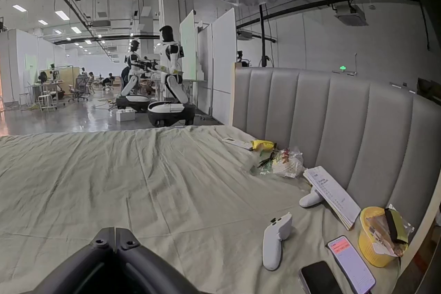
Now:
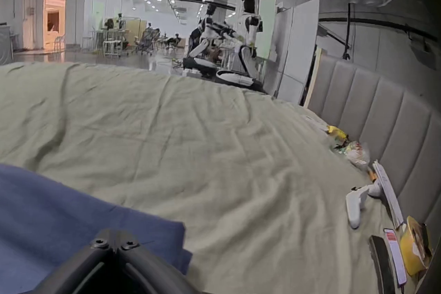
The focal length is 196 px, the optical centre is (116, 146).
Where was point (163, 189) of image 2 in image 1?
[33, 285]
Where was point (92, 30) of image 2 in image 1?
[27, 85]
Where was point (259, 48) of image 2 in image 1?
[186, 72]
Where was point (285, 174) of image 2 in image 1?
[175, 237]
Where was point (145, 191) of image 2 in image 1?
[18, 288]
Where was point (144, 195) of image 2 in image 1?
[17, 292]
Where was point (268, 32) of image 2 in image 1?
[190, 54]
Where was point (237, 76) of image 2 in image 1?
[168, 106]
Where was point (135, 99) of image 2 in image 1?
[35, 182]
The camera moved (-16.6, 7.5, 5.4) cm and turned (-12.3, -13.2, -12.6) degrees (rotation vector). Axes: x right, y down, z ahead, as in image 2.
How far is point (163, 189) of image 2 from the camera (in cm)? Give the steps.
In image 1: (33, 285)
Lens distortion: too large to triangulate
Depth by eye ≈ 24.6 cm
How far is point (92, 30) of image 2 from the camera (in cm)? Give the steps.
In image 1: (27, 85)
Lens distortion: too large to triangulate
Depth by eye ≈ 622.6 cm
